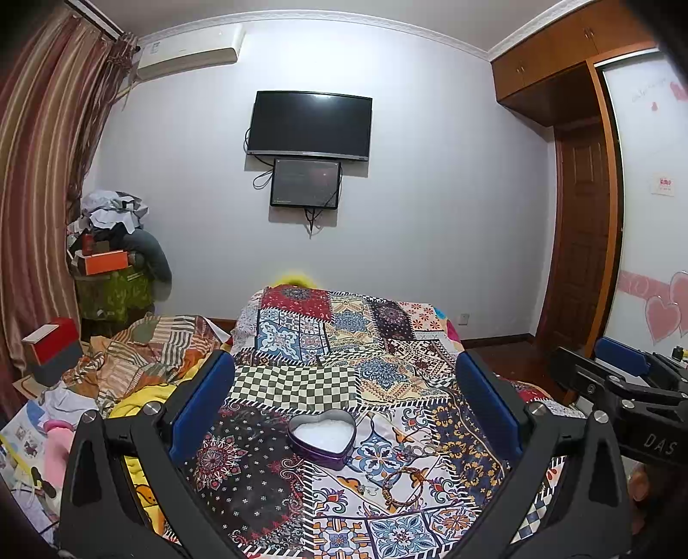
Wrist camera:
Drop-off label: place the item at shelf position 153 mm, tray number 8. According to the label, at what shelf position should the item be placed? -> 153 mm
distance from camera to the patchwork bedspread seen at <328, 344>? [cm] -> 75.0
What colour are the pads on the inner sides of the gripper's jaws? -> The pads are dark blue.
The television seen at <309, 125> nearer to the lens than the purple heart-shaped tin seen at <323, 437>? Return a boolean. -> false
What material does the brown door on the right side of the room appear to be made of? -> Brown wood
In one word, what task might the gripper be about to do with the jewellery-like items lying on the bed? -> Tidying
